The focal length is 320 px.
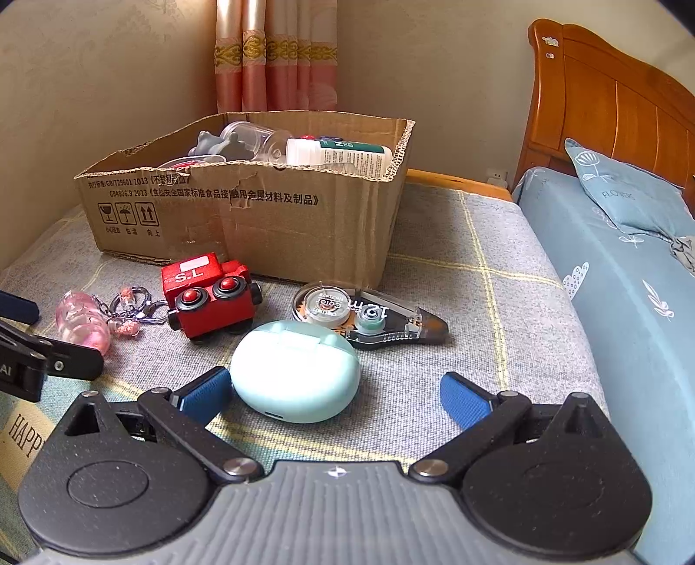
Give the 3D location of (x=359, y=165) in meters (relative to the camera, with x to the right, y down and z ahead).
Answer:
(0.019, -0.107, 0.246)

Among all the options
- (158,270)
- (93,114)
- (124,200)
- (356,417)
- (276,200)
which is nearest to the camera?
(356,417)

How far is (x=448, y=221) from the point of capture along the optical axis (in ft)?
0.944

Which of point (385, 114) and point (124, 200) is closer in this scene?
point (124, 200)

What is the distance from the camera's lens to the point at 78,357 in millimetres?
127

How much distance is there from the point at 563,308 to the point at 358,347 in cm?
16.1

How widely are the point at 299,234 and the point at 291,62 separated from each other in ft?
2.203

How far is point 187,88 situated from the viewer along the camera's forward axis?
506 mm

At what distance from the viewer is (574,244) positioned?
2.039 ft

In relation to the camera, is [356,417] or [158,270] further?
[158,270]

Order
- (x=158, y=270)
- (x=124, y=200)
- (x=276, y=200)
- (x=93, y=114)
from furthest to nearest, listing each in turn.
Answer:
(x=93, y=114)
(x=158, y=270)
(x=124, y=200)
(x=276, y=200)

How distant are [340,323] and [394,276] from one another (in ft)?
0.210

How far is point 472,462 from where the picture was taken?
58mm

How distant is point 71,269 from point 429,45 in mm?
1278

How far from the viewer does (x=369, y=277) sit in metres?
0.187

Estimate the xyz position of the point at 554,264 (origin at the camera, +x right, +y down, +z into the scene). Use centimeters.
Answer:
(57.9, -9.1, 71.6)

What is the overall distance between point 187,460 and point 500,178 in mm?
1423

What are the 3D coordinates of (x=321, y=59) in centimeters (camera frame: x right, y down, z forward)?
(-4.4, -71.0, 77.1)

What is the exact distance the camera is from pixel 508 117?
99.7 centimetres

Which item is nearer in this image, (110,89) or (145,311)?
(145,311)

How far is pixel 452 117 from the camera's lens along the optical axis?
3.492ft

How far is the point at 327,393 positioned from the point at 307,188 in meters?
0.100

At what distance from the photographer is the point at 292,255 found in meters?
0.190
